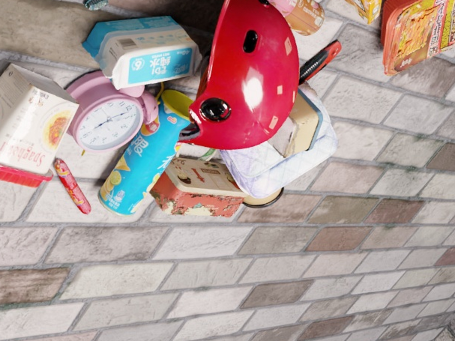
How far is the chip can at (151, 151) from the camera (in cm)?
108.0
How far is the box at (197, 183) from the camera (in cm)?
117.1
